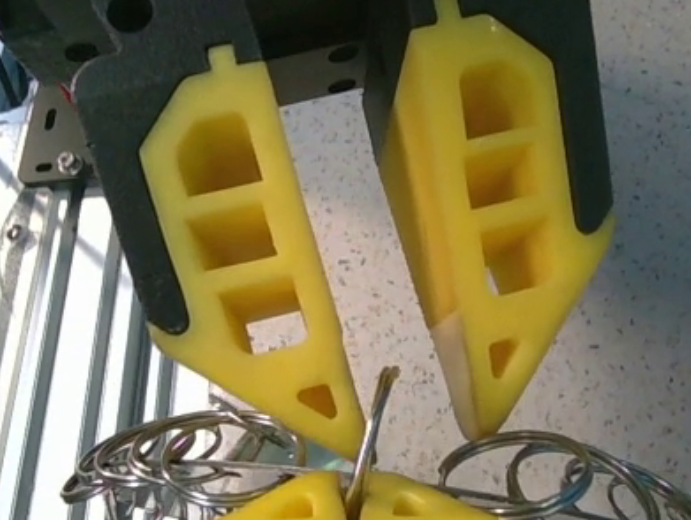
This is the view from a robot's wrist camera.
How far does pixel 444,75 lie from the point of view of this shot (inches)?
3.8 inches
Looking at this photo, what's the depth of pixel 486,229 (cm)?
10.1 centimetres
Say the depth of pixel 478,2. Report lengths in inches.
3.8 inches
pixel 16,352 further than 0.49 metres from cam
nope
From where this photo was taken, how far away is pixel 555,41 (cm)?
9.9 centimetres
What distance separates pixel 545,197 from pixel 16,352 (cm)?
33.8 centimetres
